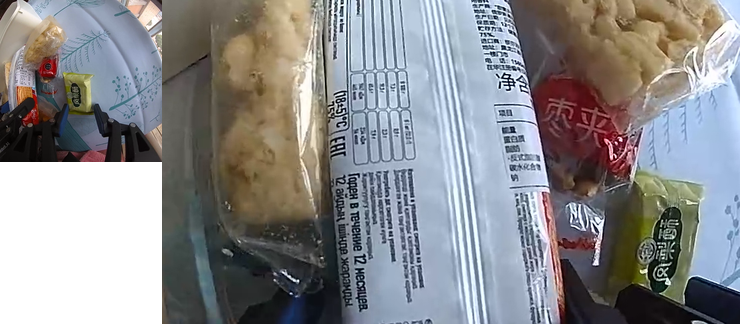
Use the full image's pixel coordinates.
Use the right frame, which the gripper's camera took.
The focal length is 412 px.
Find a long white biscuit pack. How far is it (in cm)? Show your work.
Location: (437, 191)
Endpoints: (334, 220), (548, 201)
Size in the image = √((548 − 334)² + (220 − 201)²) = 215 px
Real size ≈ 5.3 cm
Distance = focal length × real size / size in the image = 412 × 5.3 / 215 = 10.2 cm
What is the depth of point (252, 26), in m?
0.10
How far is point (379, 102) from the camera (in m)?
0.10
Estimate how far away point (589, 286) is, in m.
0.17
